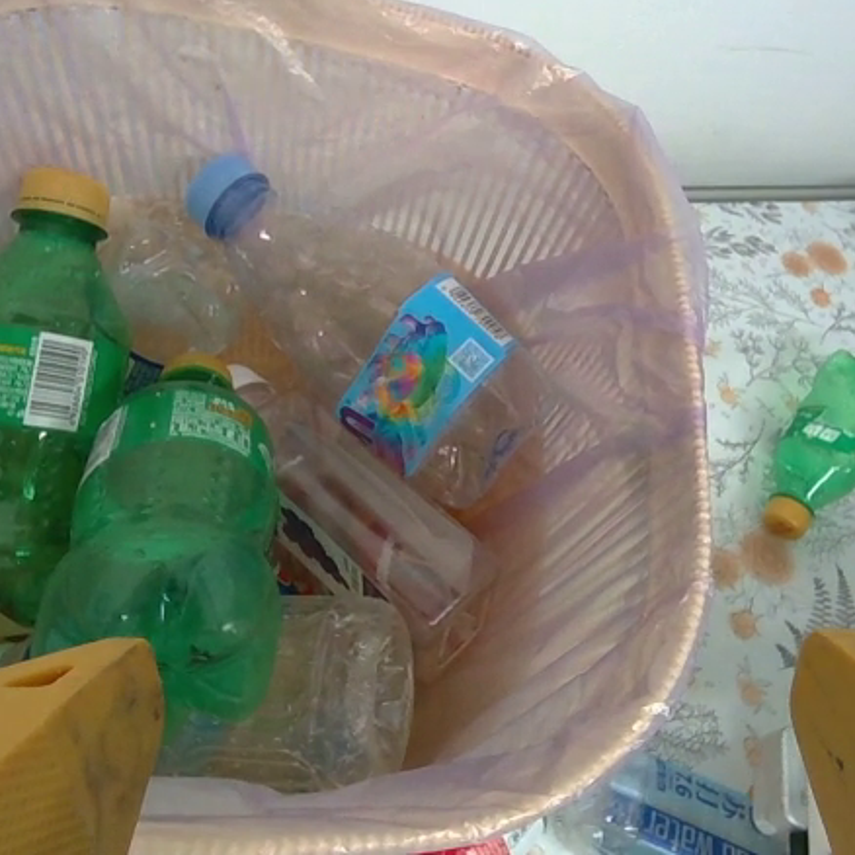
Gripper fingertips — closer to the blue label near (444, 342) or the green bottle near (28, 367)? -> blue label
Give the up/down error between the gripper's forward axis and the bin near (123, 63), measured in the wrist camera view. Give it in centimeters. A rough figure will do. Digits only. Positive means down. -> -6
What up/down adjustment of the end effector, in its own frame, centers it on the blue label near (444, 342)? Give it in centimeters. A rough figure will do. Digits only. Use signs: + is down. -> 3
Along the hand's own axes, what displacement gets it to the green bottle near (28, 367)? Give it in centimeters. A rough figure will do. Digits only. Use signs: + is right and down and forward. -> -15, 3, 16
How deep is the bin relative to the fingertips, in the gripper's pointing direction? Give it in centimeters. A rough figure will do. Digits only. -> 22
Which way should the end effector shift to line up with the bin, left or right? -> left
